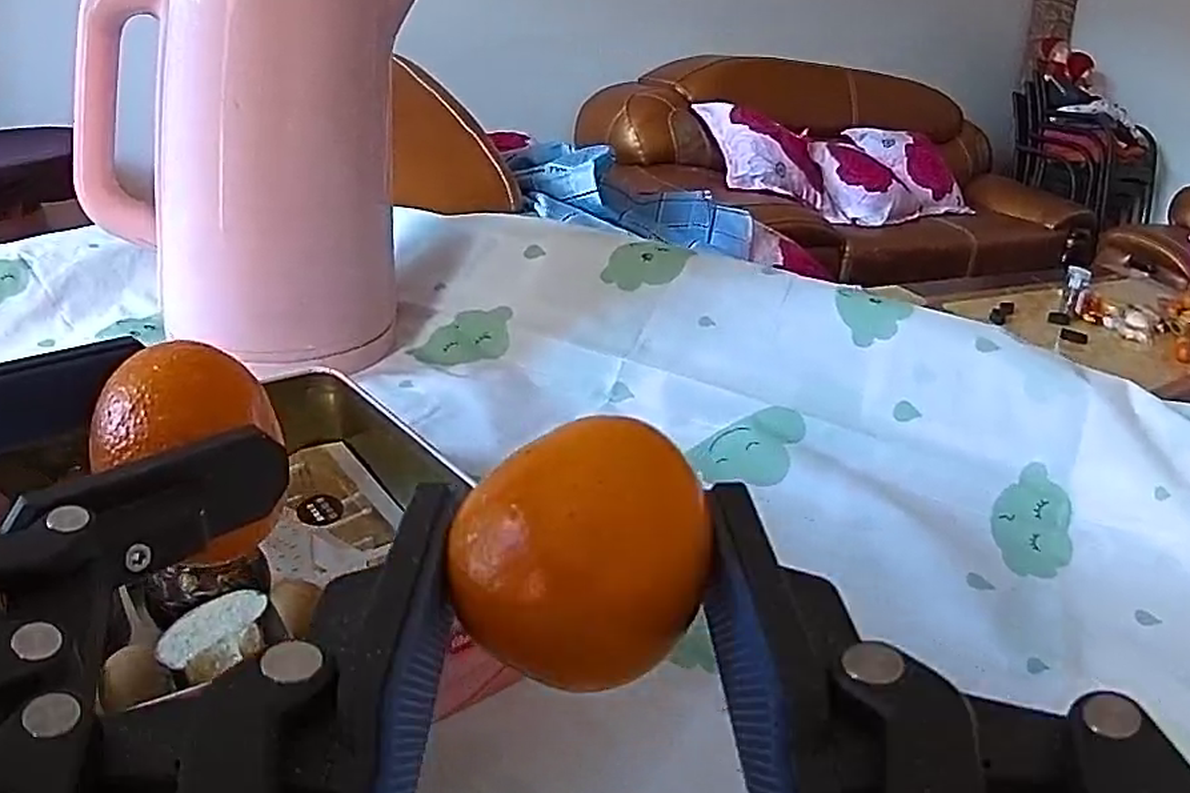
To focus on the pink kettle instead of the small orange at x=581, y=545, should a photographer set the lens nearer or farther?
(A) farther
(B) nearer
(A) farther
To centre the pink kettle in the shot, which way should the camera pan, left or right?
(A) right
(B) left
(B) left
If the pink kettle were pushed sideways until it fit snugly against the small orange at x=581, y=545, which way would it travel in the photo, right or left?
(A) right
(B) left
(A) right
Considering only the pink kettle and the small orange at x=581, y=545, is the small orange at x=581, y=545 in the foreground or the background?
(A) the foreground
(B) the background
(A) the foreground
